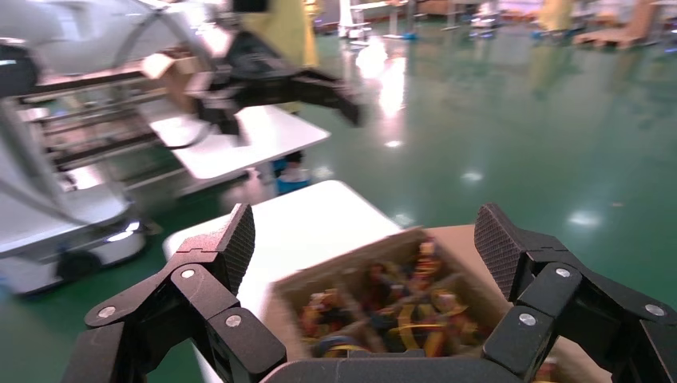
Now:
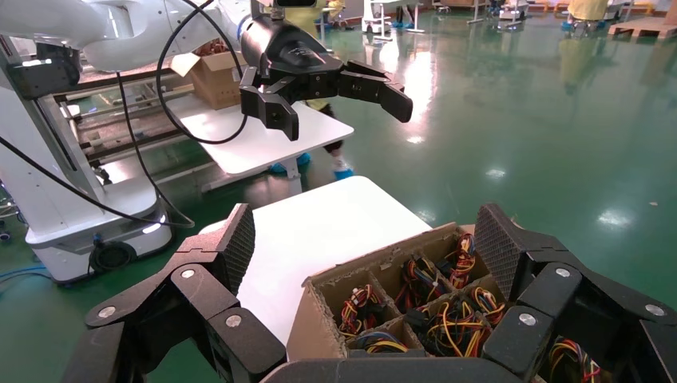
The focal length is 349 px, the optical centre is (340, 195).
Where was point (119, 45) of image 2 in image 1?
[76, 47]
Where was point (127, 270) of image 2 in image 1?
[93, 280]
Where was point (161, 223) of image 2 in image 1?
[132, 230]
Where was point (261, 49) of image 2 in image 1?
[215, 55]
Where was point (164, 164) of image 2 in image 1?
[135, 170]
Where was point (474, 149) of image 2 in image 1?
[449, 153]
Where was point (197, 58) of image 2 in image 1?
[171, 61]
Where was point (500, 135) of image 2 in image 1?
[474, 139]
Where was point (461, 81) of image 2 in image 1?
[437, 87]
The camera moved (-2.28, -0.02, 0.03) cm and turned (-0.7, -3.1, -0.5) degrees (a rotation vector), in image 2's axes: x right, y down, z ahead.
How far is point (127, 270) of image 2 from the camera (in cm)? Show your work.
In image 1: (93, 280)
Lens distortion: small
With the camera's turn undone = (93, 280) rotated by (0.7, 3.1, 0.5) degrees = (120, 271)
Parallax in x = 120 − 127 = -7 px, too small to triangulate
Estimated depth ≈ 169.0 cm
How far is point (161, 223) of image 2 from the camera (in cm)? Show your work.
In image 1: (132, 230)
Lens distortion: small
With the camera's turn undone = (132, 230) rotated by (0.7, 3.1, 0.5) degrees = (157, 223)
Parallax in x = 157 − 161 = -4 px, too small to triangulate
Estimated depth ≈ 173.5 cm
